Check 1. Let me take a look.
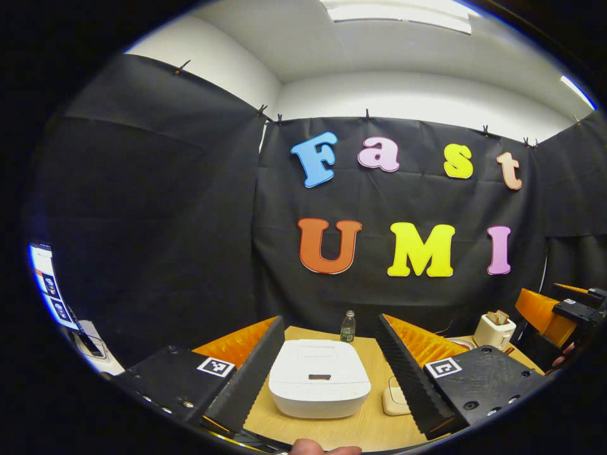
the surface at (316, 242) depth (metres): 0.967
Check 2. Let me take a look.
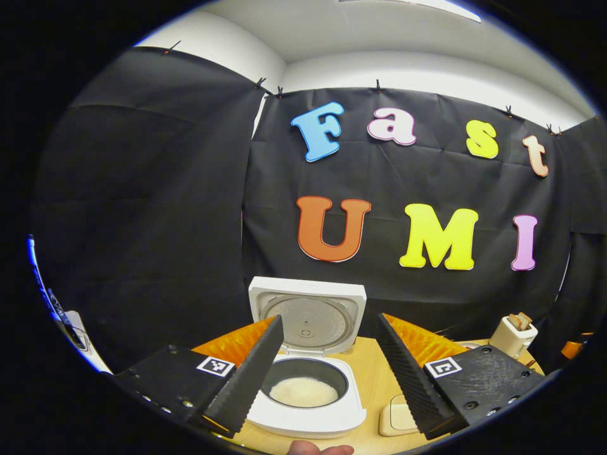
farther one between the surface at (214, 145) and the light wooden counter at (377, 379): surface at (214, 145)
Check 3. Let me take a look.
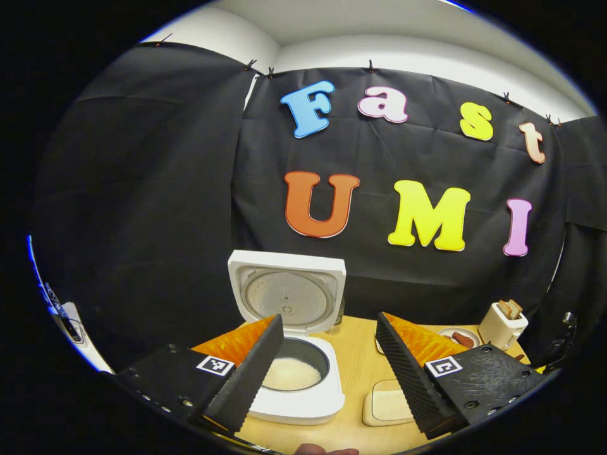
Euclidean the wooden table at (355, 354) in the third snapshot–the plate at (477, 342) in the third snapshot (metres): 0.482
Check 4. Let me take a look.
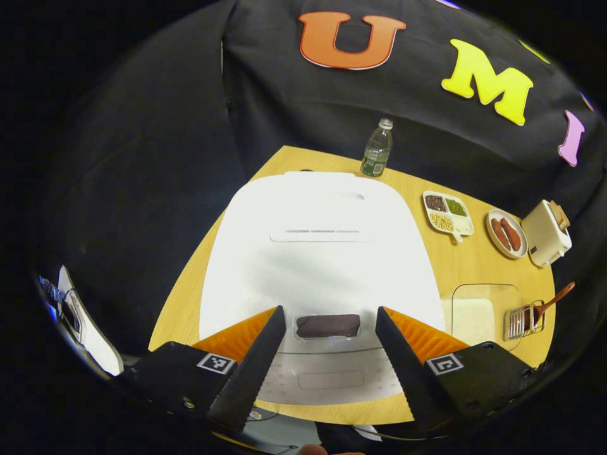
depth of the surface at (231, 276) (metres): 0.179
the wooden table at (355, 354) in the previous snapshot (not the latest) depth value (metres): 0.476
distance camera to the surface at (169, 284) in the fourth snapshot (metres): 0.682
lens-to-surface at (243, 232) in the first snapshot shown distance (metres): 0.997
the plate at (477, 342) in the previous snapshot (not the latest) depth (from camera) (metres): 0.406
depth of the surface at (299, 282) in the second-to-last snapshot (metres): 0.374
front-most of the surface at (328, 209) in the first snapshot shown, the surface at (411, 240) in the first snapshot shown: surface at (411, 240) in the first snapshot shown
